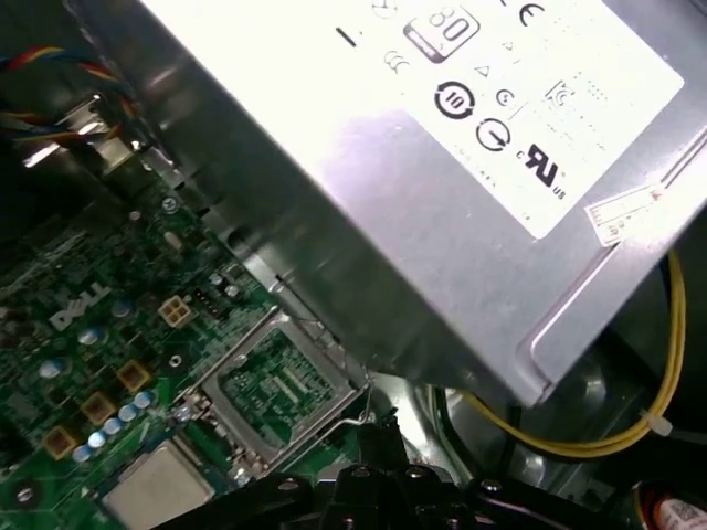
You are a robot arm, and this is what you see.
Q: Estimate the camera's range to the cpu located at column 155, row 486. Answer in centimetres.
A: 17.4 centimetres.
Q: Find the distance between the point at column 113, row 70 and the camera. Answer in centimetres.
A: That's 13.4 centimetres.
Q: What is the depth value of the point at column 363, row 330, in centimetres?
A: I'd estimate 13.1 centimetres.
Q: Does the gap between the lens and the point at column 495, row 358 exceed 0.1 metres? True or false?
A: False
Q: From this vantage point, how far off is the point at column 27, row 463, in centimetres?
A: Depth: 17.5 centimetres.
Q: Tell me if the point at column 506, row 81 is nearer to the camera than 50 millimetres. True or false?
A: False
